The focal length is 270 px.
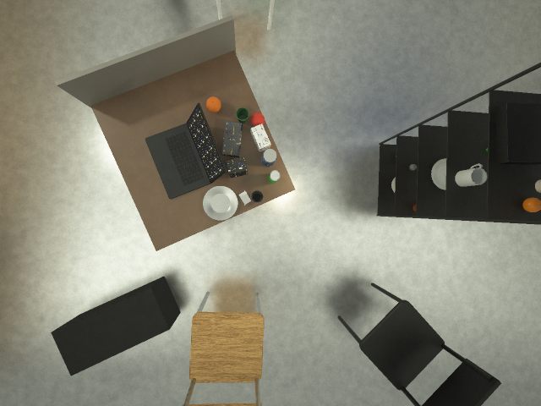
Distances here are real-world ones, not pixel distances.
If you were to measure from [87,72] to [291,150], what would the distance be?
55.28 inches

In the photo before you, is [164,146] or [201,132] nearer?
[201,132]

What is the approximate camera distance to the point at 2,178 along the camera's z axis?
6.596 ft

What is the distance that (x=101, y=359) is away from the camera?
1.750m

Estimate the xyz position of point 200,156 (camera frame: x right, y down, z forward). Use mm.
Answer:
(-363, -240, 1427)

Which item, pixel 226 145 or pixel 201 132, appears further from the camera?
pixel 226 145

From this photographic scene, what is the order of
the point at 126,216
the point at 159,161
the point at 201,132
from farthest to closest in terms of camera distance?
1. the point at 126,216
2. the point at 159,161
3. the point at 201,132

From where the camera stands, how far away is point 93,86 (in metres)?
1.278

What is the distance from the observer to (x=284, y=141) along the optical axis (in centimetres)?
219.8

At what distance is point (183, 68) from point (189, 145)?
40.6 cm

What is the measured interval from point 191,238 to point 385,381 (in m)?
1.939

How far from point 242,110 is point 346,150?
1.124 metres

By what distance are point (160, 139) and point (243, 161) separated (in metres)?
0.476

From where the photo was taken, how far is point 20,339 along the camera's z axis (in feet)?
6.549

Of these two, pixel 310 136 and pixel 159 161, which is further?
pixel 310 136

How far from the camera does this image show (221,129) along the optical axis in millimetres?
1462

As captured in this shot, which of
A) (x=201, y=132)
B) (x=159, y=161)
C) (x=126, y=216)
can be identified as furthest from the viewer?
(x=126, y=216)

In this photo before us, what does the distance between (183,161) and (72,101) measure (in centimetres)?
133.3

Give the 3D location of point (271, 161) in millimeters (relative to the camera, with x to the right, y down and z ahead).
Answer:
(6, -201, 1345)

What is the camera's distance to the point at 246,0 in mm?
2198

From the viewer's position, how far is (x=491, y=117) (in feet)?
4.053

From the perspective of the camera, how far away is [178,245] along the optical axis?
83.00 inches

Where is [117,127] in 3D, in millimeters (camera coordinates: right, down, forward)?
(-793, -391, 1417)
